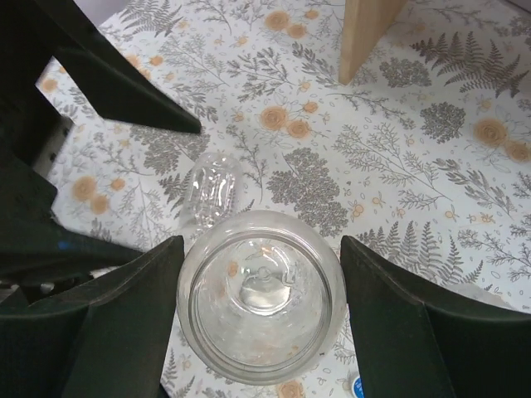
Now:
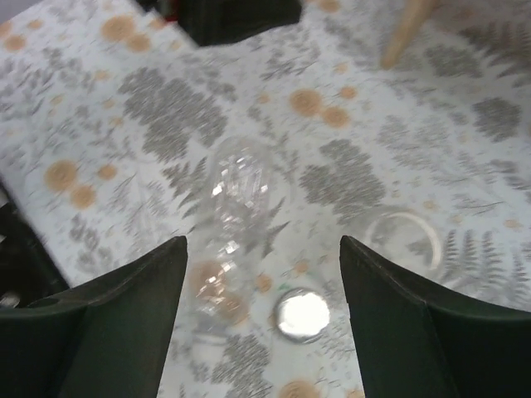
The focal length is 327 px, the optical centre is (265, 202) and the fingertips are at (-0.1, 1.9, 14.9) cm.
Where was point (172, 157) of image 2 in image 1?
[167, 170]
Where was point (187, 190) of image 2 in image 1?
[178, 195]
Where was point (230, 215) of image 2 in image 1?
[209, 215]
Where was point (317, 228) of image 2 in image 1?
[280, 223]
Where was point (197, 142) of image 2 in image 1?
[186, 156]
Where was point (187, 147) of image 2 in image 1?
[178, 161]
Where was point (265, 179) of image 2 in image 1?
[237, 185]
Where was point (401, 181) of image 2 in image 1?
[354, 181]
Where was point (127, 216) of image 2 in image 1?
[132, 219]
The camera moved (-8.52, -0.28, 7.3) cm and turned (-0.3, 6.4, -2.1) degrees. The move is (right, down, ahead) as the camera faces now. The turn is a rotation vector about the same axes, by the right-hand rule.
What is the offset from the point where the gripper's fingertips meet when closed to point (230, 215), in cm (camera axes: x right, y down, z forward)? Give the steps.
In image 1: (209, 215)
Lens distortion: small
Corrected for the turn = (209, 215) rotated by (0.3, -6.4, 2.1) degrees = (170, 211)
Shift in x = 170 - 230 = -60 px
Pixels from centre = 170 - 265 = -95 px
Depth = (focal length * move right - pixels from centre * move ahead) / shift = (327 * (-8.52) - (-95) * 7.3) / (-60) = (-2786.04 - (-693.5)) / (-60) = -2092.54 / (-60) = 34.9 cm
Right of the camera = (x - centre x) * depth / focal length = (230 - 265) * 34.9 / 327 = -3.7 cm
Down from the camera = (y - centre y) * depth / focal length = (215 - 202) * 34.9 / 327 = 1.4 cm
From the fingertips = (right, down, depth) - fingertips = (-3.7, 1.4, 34.9) - (-0.1, 1.9, 14.9) = (-3.6, -0.5, 20.0) cm
Is that point where the fingertips would close? no
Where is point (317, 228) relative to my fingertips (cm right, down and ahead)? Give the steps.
In image 1: (280, 223)
Lens distortion: small
Corrected for the turn = (280, 223) rotated by (0.3, -6.4, 2.1) degrees = (243, 221)
Shift in x = 243 - 317 = -74 px
Pixels from centre = 243 - 265 = -22 px
Depth = (focal length * move right - pixels from centre * move ahead) / shift = (327 * (-8.52) - (-22) * 7.3) / (-74) = (-2786.04 - (-160.6)) / (-74) = -2625.44 / (-74) = 35.5 cm
Right of the camera = (x - centre x) * depth / focal length = (317 - 265) * 35.5 / 327 = 5.6 cm
Down from the camera = (y - centre y) * depth / focal length = (228 - 202) * 35.5 / 327 = 2.8 cm
From the fingertips = (right, down, depth) - fingertips = (5.6, 2.8, 35.5) - (-0.1, 1.9, 14.9) = (5.7, 0.9, 20.6) cm
Is that point where the fingertips would close? no
